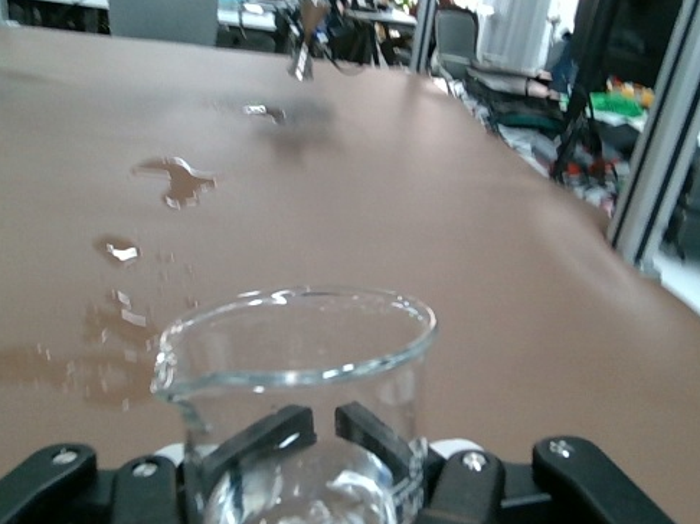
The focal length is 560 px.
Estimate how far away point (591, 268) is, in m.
0.59
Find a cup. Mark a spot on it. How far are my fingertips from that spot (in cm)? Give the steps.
Where the fingertips would meet: pixel (329, 409), depth ≈ 16.4 cm
Cup: pixel (294, 383), depth ≈ 10.1 cm
Ahead = object depth − fingertip depth = 10.1 − 16.4 = -6.3 cm
Right of the fingertips ≈ -0.2 cm
Down from the fingertips ≈ -2.8 cm
Distance = √(ahead² + right² + down²) = √((-6.3)² + (-0.2)² + (-2.8)²) = 6.9 cm
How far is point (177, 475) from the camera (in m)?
0.11
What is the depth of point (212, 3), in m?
2.40
